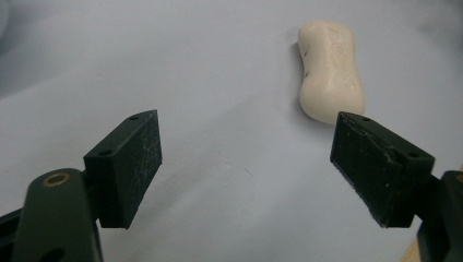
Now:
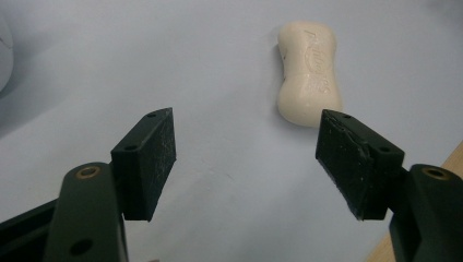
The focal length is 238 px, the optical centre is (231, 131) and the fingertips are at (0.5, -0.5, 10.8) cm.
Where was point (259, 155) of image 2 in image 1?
[279, 151]
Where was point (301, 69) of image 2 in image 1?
[327, 63]
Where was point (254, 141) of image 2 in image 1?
[274, 136]
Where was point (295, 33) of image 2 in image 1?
[318, 30]
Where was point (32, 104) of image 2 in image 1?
[24, 73]
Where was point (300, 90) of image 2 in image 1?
[327, 84]
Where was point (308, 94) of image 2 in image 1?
[335, 89]
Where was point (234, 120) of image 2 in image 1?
[252, 113]
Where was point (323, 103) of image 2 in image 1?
[349, 98]
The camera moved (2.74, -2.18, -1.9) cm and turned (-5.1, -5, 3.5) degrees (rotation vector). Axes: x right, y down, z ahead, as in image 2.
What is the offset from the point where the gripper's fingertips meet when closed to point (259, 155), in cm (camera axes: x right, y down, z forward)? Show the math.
Same point in image 1: (279, 151)
Lens distortion: small
With the camera's turn undone = (279, 151) rotated by (5.1, 5, -3.5) degrees = (301, 126)
Parallax in x = 301 - 259 = 42 px
Pixels from centre = 301 - 231 = 70 px
Depth = (focal length * move right - pixels from centre * move ahead) / parallax = (238 * 2.74 - 70 * (-1.9)) / 42 = (652.12 - (-133)) / 42 = 785.12 / 42 = 18.7 cm
Right of the camera = (x - centre x) * depth / focal length = (259 - 231) * 18.7 / 238 = 2.2 cm
Down from the camera = (y - centre y) * depth / focal length = (155 - 131) * 18.7 / 238 = 1.9 cm
From the fingertips = (right, down, depth) - fingertips = (2.2, 1.9, 18.7) - (0.5, -0.5, 10.8) = (1.7, 2.4, 7.9) cm
Between the fingers? no
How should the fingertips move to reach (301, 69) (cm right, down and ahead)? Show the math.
Same point in image 1: (327, 63)
Lens distortion: small
With the camera's turn undone = (327, 63) rotated by (5.1, 5, -3.5) degrees = (350, 29)
Parallax in x = 350 - 301 = 49 px
Pixels from centre = 350 - 231 = 119 px
Depth = (focal length * move right - pixels from centre * move ahead) / parallax = (238 * 2.74 - 119 * (-1.9)) / 49 = (652.12 - (-226.1)) / 49 = 878.22 / 49 = 17.9 cm
Right of the camera = (x - centre x) * depth / focal length = (301 - 231) * 17.9 / 238 = 5.3 cm
Down from the camera = (y - centre y) * depth / focal length = (69 - 131) * 17.9 / 238 = -4.7 cm
From the fingertips = (right, down, depth) - fingertips = (5.3, -4.7, 17.9) - (0.5, -0.5, 10.8) = (4.8, -4.2, 7.1) cm
Between the fingers? no
